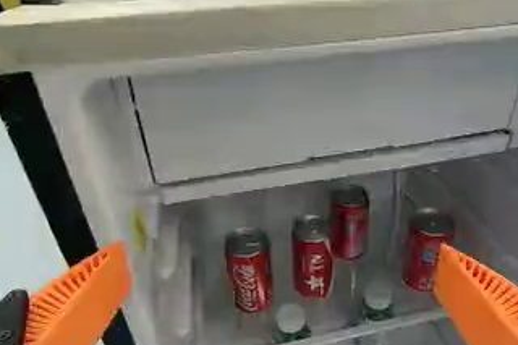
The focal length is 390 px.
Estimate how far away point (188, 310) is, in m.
0.423
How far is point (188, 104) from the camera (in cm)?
28.3
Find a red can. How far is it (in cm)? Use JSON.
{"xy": [313, 258], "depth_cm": 49.2}
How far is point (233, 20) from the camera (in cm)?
18.5
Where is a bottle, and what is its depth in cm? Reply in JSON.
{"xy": [292, 326], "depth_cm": 53.9}
